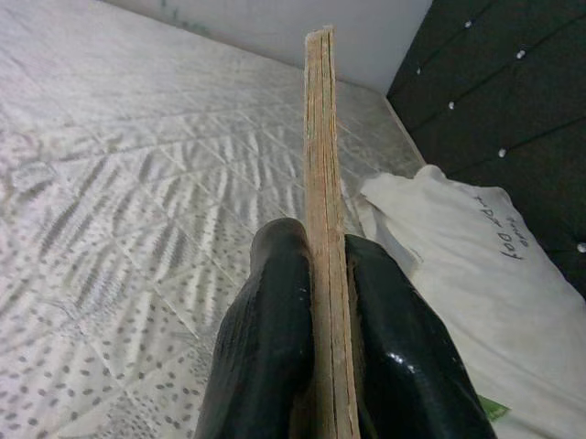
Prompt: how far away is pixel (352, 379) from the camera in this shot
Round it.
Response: It's roughly 7 cm from the lens.

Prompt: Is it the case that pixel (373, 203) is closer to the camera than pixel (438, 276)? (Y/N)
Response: N.

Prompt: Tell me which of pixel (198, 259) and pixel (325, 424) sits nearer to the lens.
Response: Should be pixel (325, 424).

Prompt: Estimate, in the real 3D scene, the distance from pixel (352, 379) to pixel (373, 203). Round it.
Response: Close to 64 cm.

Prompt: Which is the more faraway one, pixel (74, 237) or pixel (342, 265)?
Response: Looks like pixel (74, 237).

